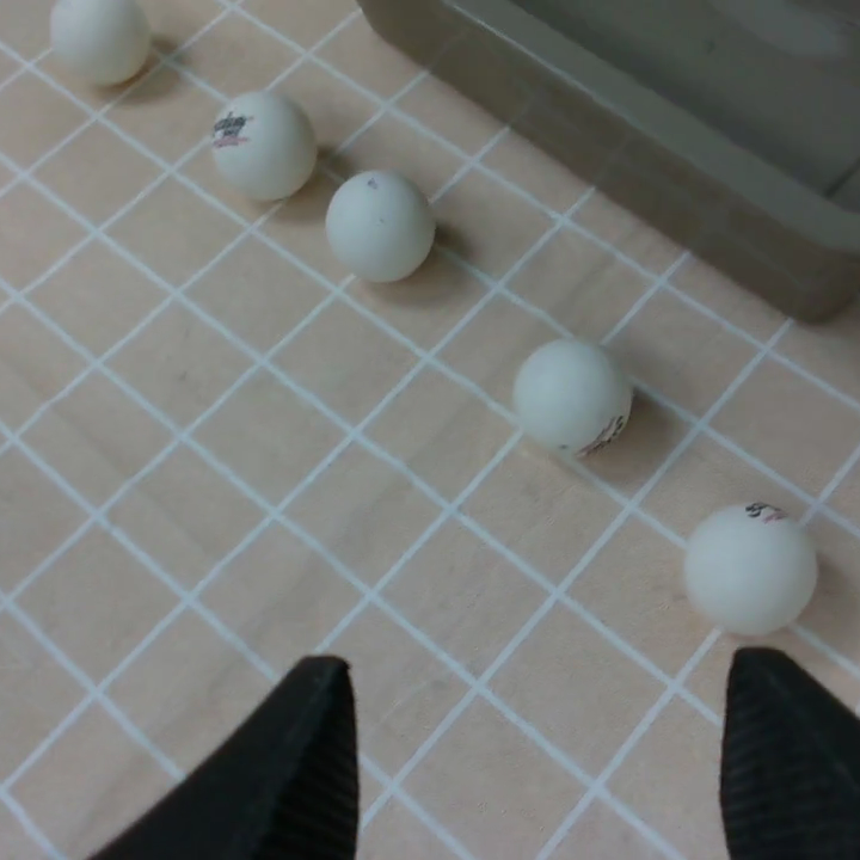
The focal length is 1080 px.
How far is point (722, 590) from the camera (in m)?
0.32
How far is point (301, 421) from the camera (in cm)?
39.1
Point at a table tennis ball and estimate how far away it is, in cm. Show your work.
Position in the image: (750, 557)
Endpoints: (685, 569), (816, 569)
Apparent size = 816 − 685 = 131 px
Physical size ≈ 3.8 cm
Depth = focal length × physical size / apparent size = 1080 × 3.8 / 131 = 31.3 cm
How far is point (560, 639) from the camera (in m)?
0.35
